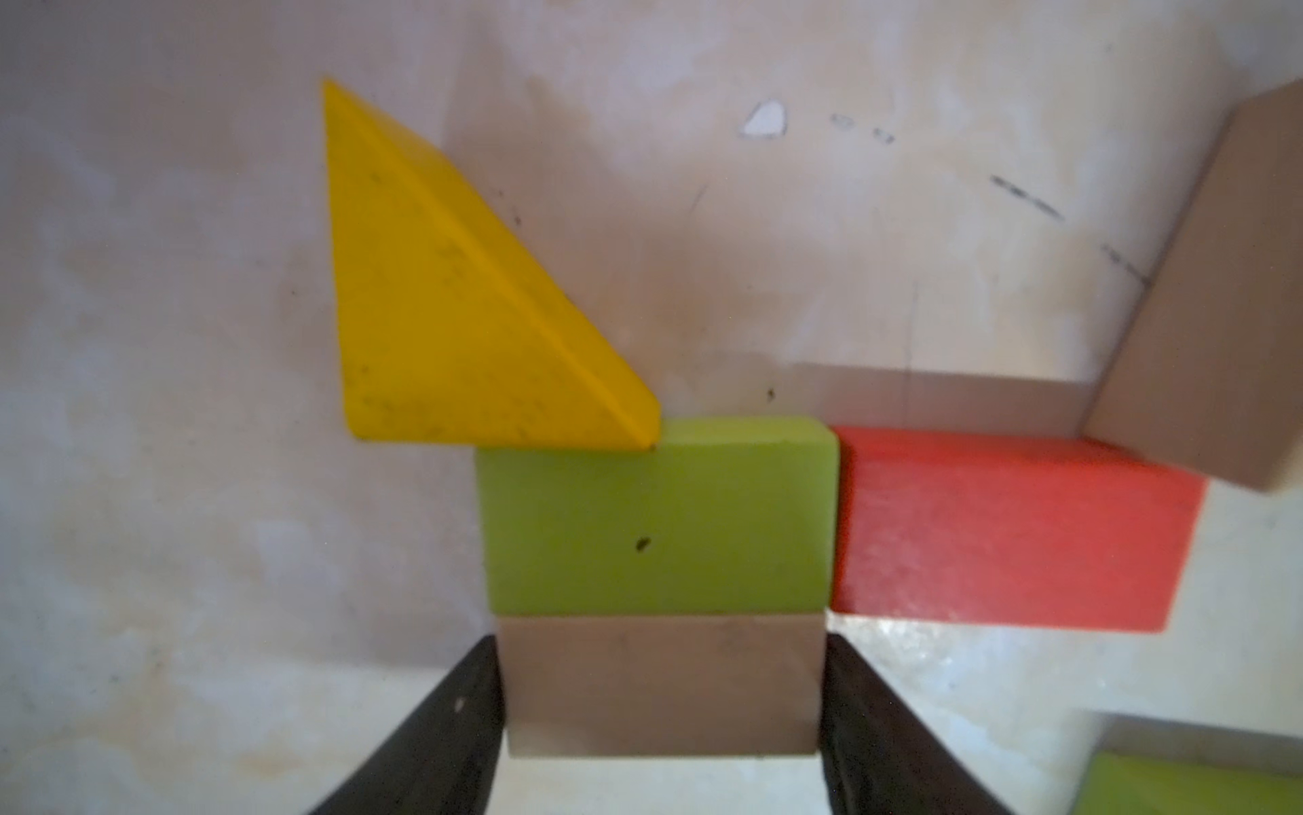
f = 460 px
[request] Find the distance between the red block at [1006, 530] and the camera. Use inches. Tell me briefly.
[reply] From the viewpoint of this photo, the red block at [1006, 530] is 3.0 inches away.
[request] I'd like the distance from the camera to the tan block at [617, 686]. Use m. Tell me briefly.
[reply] The z-distance from the camera to the tan block at [617, 686] is 0.084 metres.
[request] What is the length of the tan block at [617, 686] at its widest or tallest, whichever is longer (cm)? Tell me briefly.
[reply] The length of the tan block at [617, 686] is about 5.8 centimetres.
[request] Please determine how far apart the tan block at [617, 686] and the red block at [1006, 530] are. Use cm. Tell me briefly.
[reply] Straight-line distance, the tan block at [617, 686] to the red block at [1006, 530]: 7.2 centimetres.
